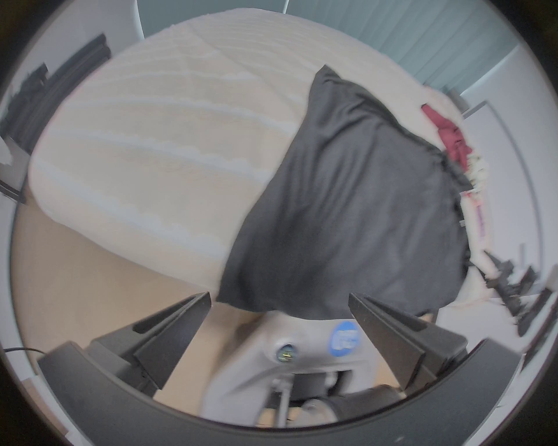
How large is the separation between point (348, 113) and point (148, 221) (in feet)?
0.969

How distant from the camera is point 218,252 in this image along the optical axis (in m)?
0.127

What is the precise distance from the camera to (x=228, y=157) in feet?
0.470

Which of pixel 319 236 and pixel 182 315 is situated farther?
pixel 319 236

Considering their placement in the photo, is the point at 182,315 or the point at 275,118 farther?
the point at 275,118

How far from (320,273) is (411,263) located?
15.3 centimetres

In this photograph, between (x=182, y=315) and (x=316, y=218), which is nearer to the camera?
(x=182, y=315)

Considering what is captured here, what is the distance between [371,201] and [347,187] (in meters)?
0.038

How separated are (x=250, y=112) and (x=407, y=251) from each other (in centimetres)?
27.6

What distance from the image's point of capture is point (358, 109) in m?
0.199

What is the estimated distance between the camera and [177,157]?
132 mm

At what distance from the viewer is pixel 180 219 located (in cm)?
12.4

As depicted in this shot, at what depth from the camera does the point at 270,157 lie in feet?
0.498

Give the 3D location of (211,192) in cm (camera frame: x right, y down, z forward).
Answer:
(-6.3, -2.9, 13.4)

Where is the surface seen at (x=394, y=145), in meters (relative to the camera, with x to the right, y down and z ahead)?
(0.208, -0.137, 0.208)

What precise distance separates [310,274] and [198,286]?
103 millimetres

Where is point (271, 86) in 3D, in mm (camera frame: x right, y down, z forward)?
(-10, -206, 179)

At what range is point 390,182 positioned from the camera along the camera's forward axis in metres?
0.184

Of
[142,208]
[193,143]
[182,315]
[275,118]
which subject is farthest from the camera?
[275,118]

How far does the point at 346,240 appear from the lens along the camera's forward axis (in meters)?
0.145

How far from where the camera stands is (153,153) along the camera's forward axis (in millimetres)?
128

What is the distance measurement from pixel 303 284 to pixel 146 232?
15.7 centimetres

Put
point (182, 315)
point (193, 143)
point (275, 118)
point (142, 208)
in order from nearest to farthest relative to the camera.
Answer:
point (182, 315) < point (142, 208) < point (193, 143) < point (275, 118)
